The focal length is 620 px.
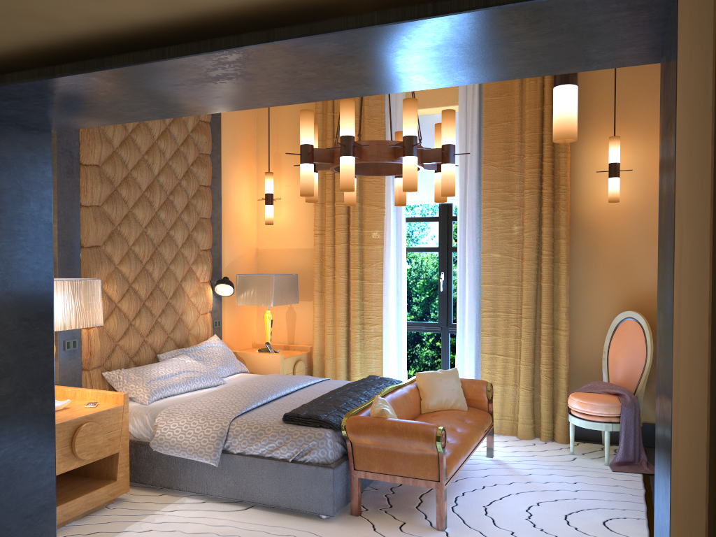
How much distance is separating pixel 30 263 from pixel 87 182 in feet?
6.30

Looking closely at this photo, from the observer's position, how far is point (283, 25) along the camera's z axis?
5.79 ft

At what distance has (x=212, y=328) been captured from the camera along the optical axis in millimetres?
5848

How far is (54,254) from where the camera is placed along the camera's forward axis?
423 cm

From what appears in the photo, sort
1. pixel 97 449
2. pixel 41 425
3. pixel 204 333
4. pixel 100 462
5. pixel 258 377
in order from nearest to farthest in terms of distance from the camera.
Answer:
pixel 41 425 < pixel 97 449 < pixel 100 462 < pixel 258 377 < pixel 204 333

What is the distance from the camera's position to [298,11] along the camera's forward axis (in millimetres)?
1667

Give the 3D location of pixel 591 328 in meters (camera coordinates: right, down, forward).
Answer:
(2.02, 0.41, 5.35)

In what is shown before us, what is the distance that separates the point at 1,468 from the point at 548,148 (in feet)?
14.8

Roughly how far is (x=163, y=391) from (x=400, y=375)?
234cm

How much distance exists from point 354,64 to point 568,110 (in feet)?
2.94

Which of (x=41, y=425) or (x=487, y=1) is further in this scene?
(x=41, y=425)

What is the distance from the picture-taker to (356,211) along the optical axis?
5.95 m

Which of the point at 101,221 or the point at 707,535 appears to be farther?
the point at 101,221

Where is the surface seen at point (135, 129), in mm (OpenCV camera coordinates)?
(-1747, -1197, 4864)

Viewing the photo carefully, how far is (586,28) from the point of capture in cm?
155

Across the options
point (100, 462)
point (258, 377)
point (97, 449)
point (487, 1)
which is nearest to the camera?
point (487, 1)

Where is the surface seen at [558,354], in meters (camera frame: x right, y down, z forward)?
(1.71, 0.62, 5.30)

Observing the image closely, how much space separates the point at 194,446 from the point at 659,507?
2.93 m

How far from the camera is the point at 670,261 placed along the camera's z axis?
1381 millimetres

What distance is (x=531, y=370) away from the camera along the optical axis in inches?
210

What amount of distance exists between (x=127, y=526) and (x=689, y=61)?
361 cm

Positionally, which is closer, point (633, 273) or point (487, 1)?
point (487, 1)

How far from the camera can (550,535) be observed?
3.47 m
